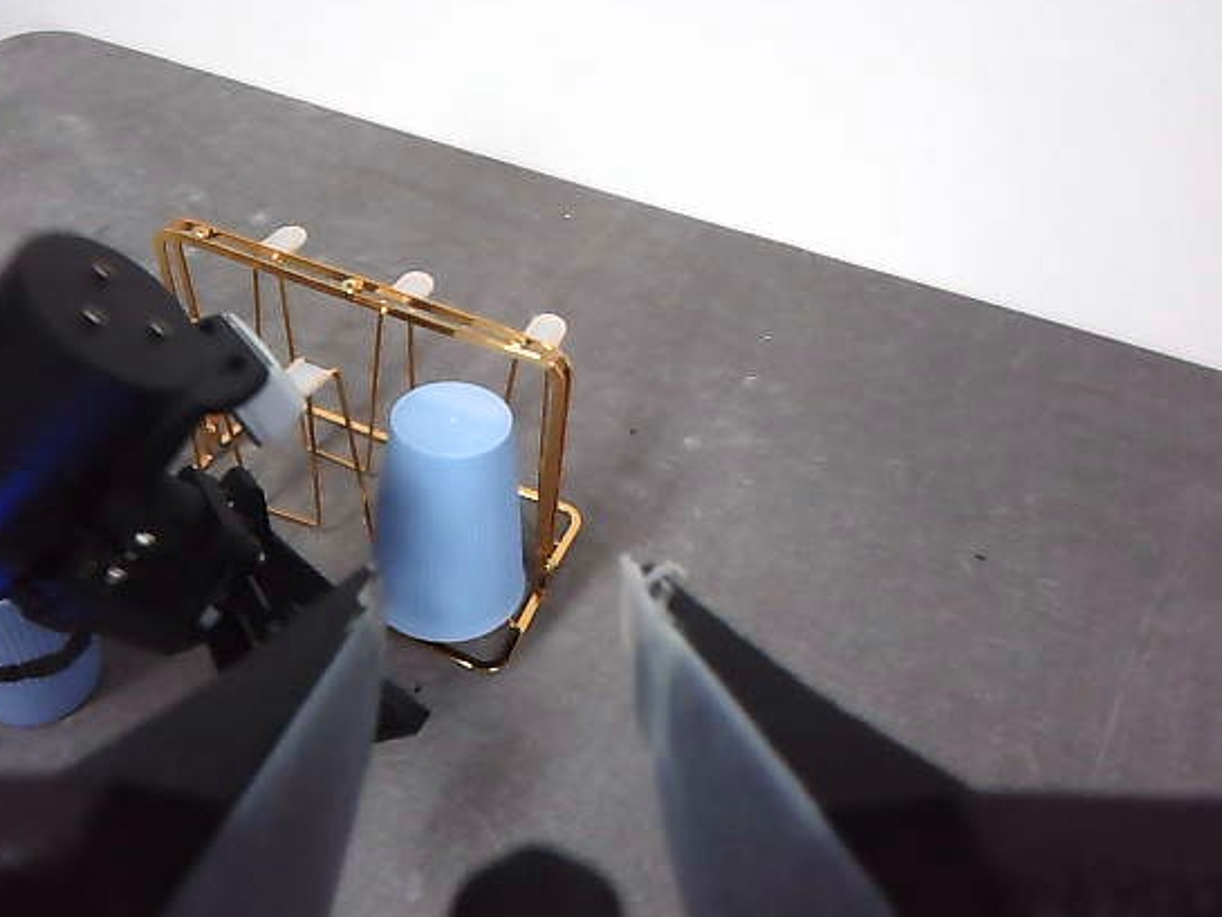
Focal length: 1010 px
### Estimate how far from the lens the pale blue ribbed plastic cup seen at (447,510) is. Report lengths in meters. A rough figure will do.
0.45 meters

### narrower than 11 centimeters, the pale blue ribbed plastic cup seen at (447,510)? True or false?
True

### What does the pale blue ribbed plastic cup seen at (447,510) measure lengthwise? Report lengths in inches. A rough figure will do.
5 inches

